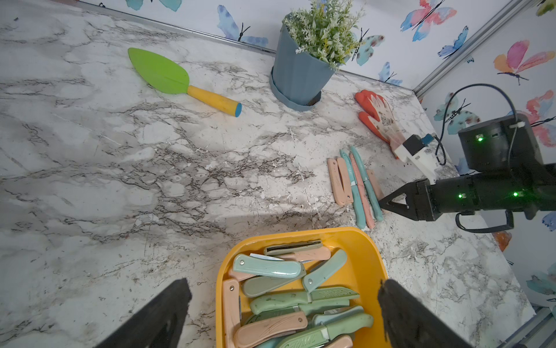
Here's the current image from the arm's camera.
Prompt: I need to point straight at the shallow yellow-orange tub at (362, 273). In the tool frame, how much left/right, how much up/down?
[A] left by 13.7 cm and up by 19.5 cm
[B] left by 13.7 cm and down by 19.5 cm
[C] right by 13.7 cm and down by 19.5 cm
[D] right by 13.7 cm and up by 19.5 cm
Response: C

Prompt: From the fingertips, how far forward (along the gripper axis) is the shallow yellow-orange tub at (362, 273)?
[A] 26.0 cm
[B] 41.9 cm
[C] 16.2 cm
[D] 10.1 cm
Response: C

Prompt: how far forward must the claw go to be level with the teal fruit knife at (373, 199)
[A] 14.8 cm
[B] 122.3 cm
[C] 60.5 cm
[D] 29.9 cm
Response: D

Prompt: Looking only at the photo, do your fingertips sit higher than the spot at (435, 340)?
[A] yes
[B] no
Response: A

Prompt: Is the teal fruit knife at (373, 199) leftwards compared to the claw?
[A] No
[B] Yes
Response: A

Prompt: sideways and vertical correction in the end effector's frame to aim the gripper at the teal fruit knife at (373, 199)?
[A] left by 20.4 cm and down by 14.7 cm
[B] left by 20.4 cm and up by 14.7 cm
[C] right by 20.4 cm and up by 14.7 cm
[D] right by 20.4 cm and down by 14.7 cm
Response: D

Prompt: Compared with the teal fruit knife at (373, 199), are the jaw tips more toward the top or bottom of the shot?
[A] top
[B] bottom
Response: B

